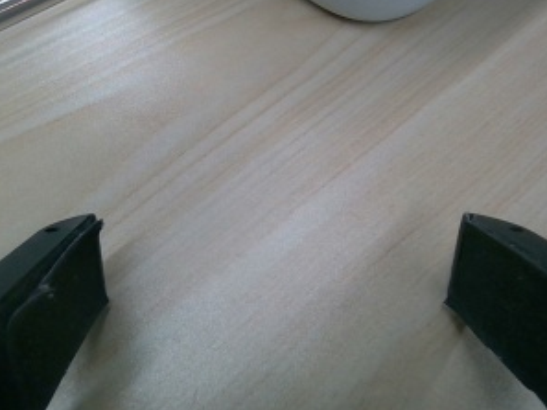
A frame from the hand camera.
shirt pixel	Shirt not found
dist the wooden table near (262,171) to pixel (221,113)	2.5 cm
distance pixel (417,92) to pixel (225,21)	7.3 cm
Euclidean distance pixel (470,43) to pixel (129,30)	12.3 cm
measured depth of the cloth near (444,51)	Not found
